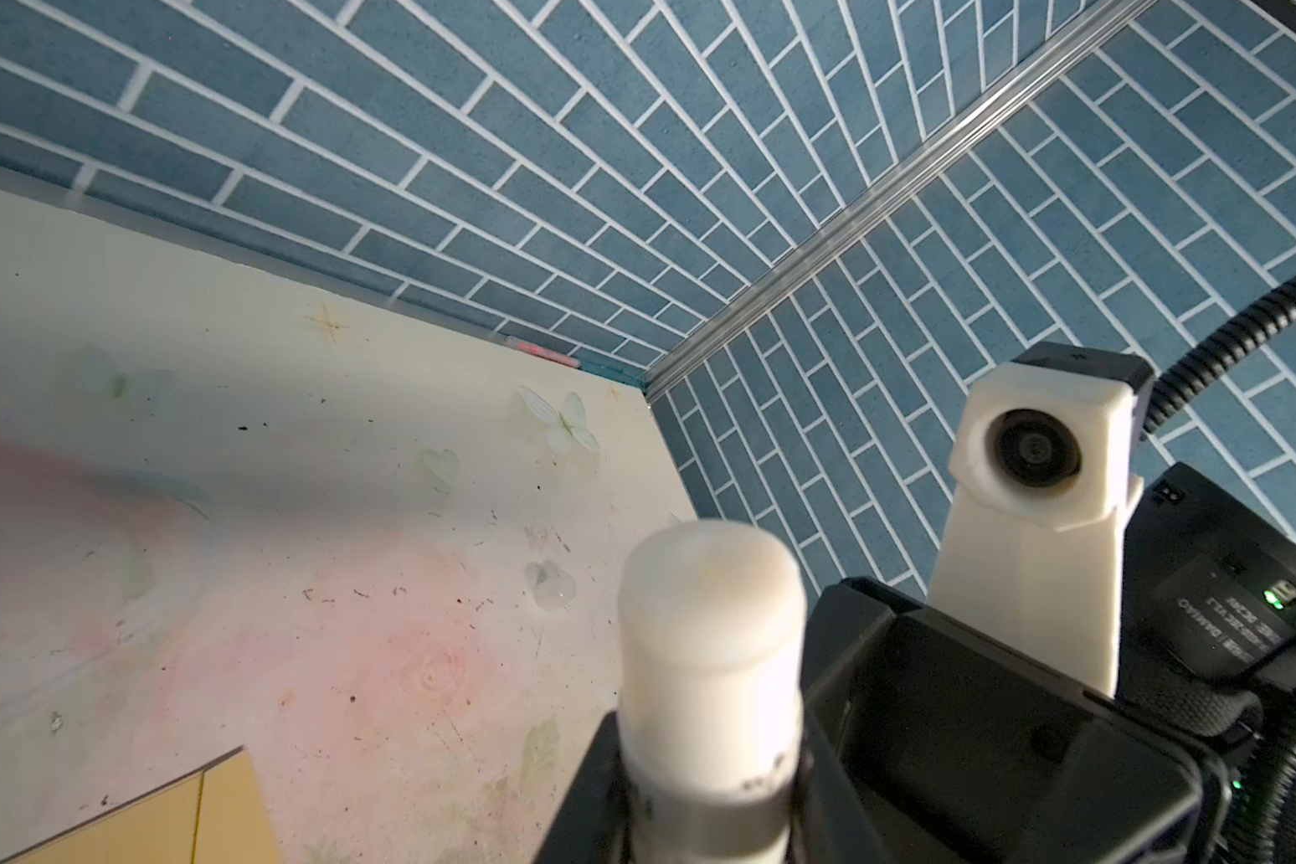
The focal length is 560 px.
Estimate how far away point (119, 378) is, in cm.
31.6
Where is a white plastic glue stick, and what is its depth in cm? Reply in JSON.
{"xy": [711, 589], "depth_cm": 6.6}
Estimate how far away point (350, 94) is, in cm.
39.2
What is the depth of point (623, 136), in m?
0.52
